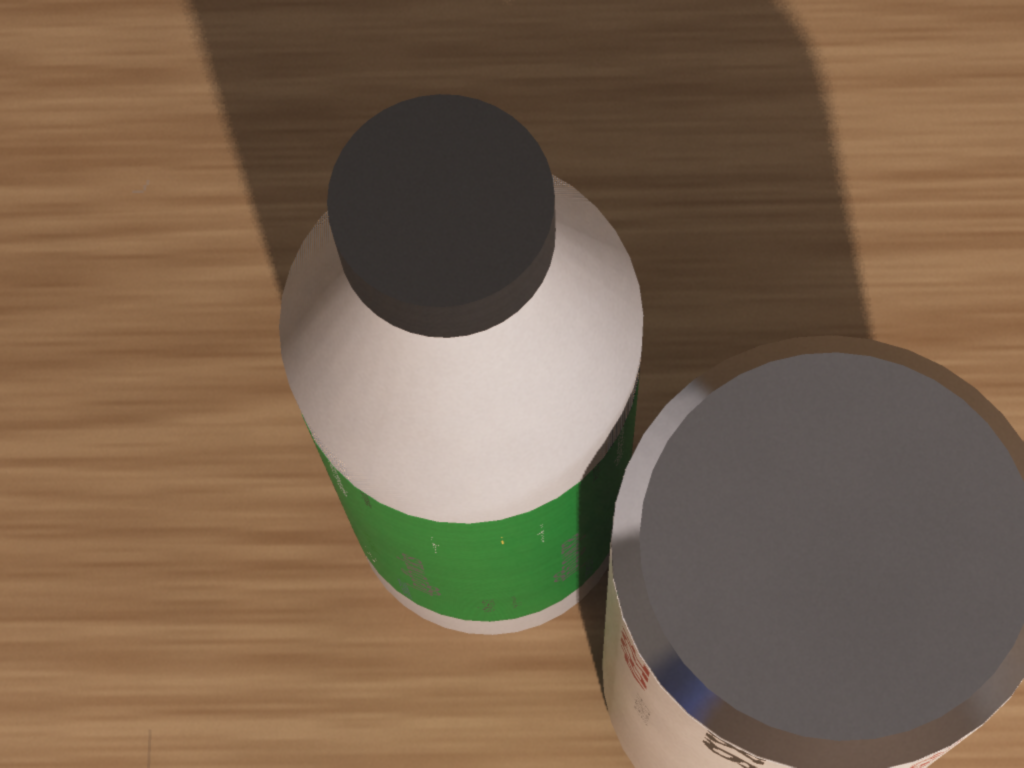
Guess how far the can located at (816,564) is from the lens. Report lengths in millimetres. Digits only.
315

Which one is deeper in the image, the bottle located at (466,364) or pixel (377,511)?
pixel (377,511)

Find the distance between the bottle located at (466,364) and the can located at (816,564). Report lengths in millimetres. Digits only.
60

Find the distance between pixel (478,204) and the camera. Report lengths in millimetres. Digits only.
284

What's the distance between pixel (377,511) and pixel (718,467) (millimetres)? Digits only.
62

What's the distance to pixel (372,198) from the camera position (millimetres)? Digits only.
284

